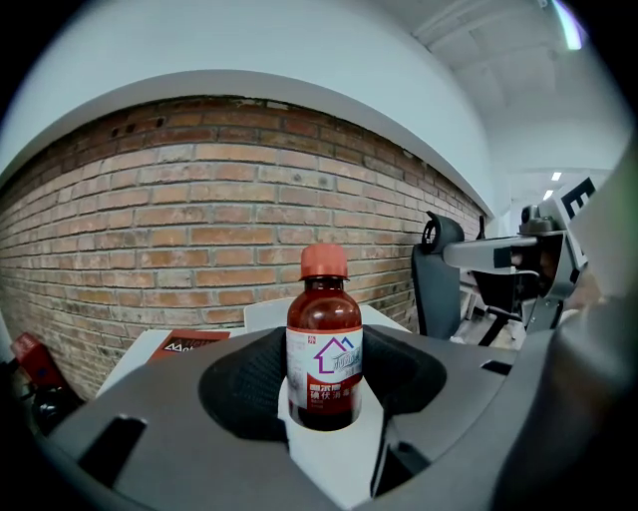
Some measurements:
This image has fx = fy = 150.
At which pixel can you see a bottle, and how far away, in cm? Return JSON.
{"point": [324, 344], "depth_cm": 6.8}

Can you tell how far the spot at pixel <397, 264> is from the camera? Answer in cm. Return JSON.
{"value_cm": 62.8}

